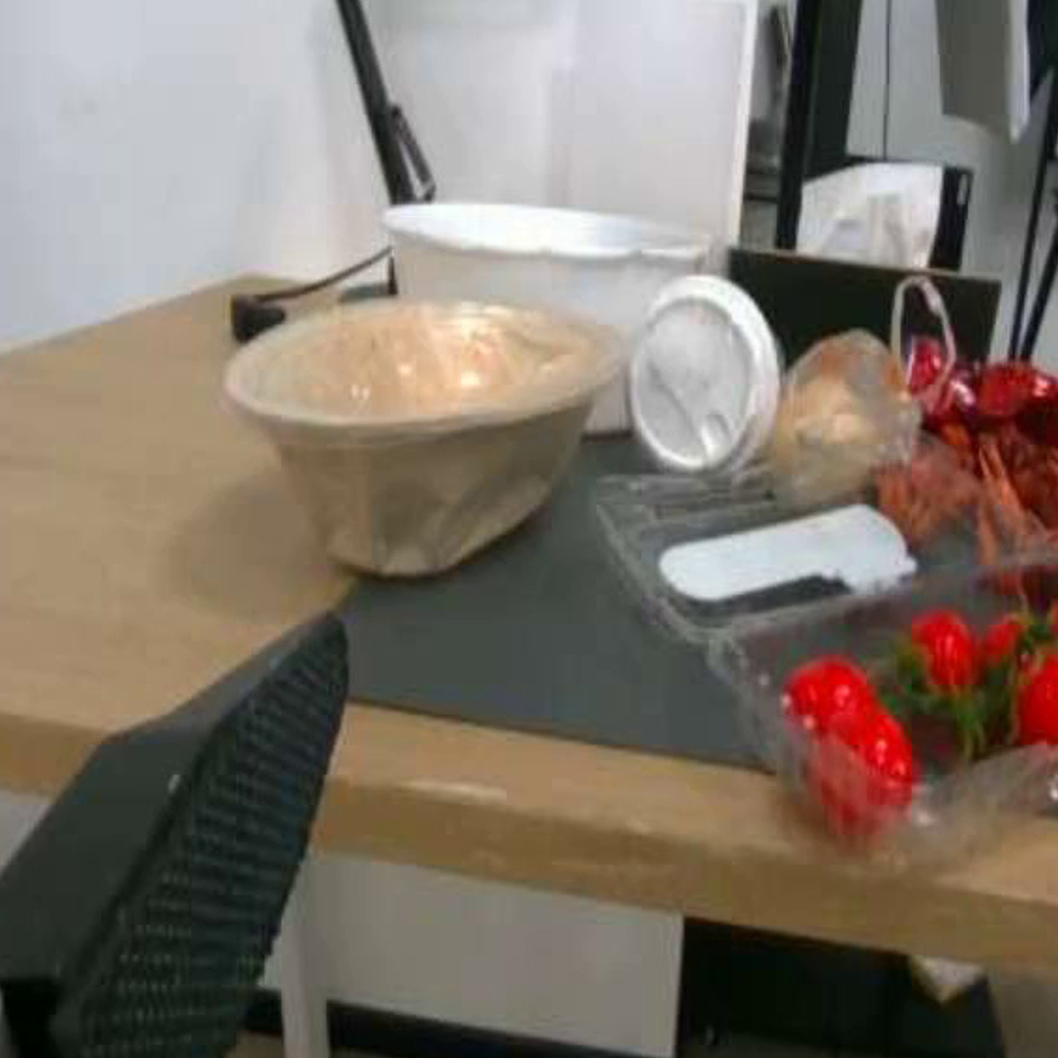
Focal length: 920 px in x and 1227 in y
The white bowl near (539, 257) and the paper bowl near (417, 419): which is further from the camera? the white bowl
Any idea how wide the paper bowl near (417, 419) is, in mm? approximately 118 mm
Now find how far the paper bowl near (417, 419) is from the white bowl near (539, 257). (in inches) approximately 7.8 in
